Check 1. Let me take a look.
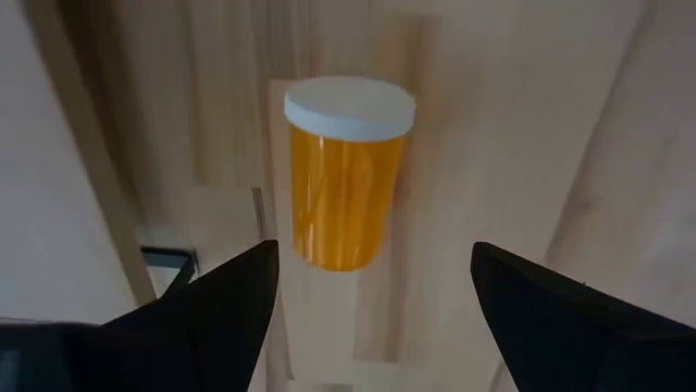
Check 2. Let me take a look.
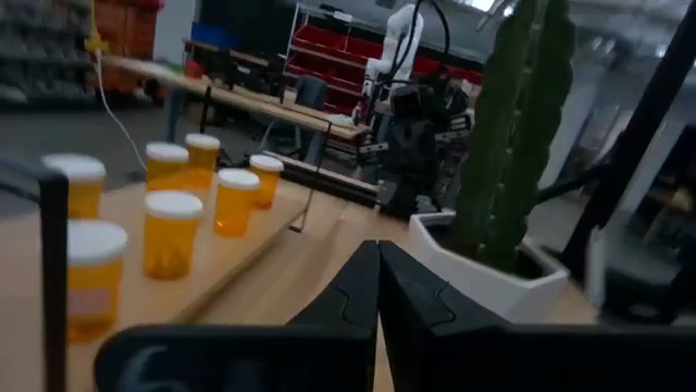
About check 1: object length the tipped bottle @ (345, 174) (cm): 7.5
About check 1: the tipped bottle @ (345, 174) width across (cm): 3.8
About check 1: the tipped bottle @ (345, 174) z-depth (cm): 11.3
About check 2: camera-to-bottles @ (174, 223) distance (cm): 28.2
